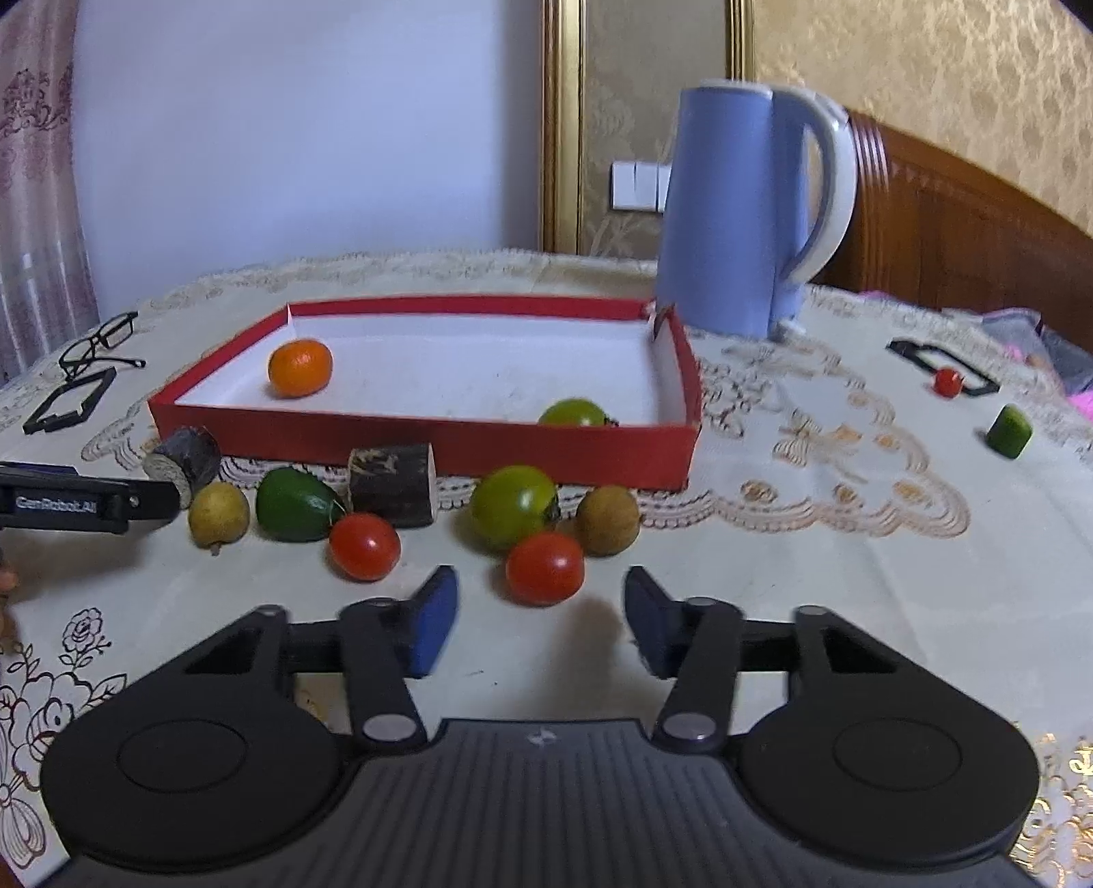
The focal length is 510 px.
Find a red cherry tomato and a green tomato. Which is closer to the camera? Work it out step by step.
Red cherry tomato: at (947, 380), depth ≈ 32.9 cm
Green tomato: at (514, 504), depth ≈ 18.7 cm
Comparison: 18.7 < 32.9
Closer: green tomato
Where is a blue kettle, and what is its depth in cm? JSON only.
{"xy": [742, 254], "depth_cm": 38.5}
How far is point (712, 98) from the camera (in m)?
0.336
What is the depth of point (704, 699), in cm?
6.2
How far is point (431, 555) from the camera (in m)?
0.199
